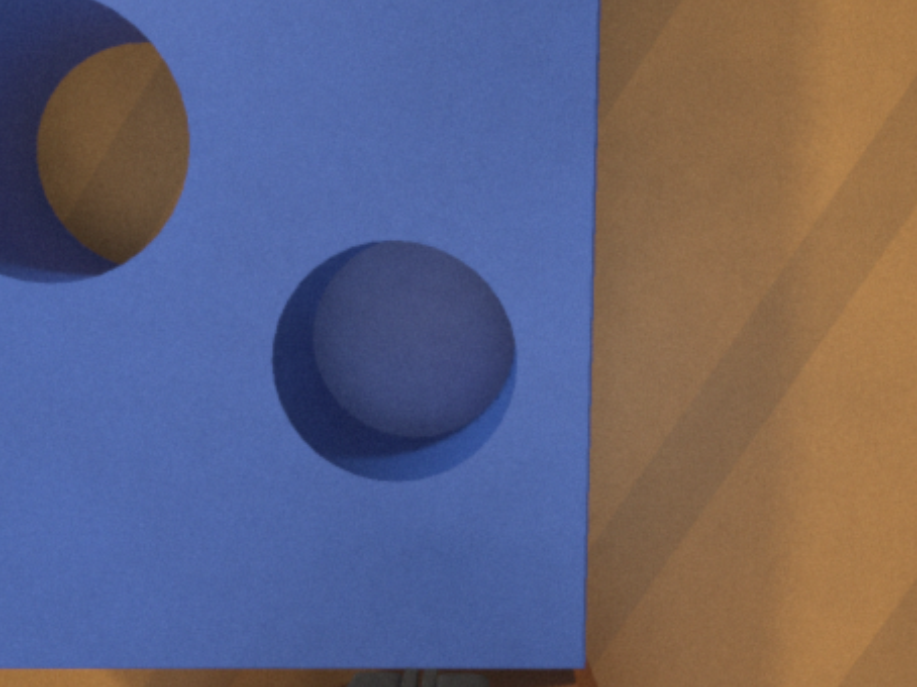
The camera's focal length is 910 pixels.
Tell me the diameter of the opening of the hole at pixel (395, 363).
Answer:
Approx. 4 cm.
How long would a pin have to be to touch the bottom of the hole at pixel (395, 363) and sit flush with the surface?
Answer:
Approx. 3 cm.
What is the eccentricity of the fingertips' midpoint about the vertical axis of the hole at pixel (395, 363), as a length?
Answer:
Approx. 4 cm.
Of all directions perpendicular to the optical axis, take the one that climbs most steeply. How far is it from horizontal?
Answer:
Approx. 8°.
